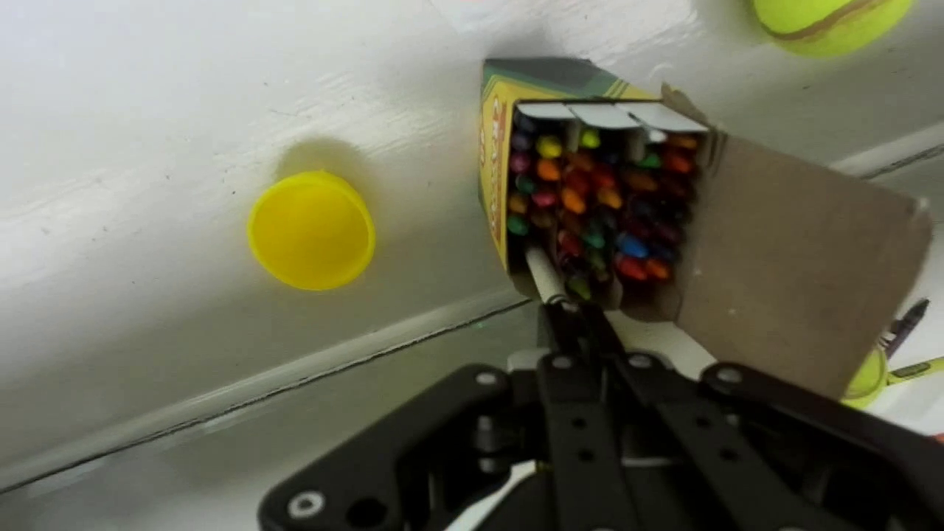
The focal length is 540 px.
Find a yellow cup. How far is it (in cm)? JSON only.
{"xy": [310, 229], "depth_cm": 29.0}
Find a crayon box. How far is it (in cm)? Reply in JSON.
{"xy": [699, 231], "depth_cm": 18.2}
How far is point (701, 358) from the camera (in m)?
0.383
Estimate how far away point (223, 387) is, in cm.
34.6
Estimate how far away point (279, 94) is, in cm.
26.2
